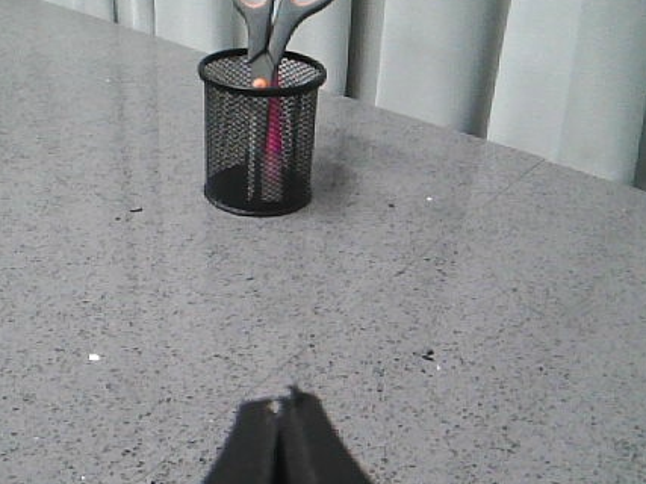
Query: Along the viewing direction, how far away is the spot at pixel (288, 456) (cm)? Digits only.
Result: 9.2
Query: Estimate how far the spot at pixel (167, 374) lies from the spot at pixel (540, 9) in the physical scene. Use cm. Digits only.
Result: 42.8
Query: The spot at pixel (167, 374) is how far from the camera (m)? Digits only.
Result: 0.378
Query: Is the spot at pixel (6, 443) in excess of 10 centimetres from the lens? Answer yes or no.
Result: yes
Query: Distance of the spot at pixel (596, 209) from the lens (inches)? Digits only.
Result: 22.7
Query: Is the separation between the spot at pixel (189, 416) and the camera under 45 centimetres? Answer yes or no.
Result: yes
